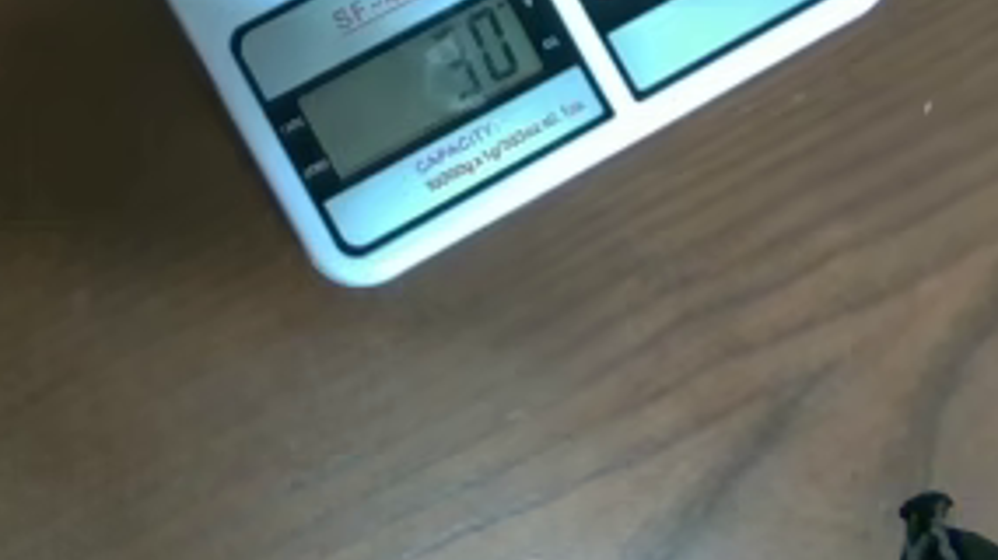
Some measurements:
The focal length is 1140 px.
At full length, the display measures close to 2 inches.
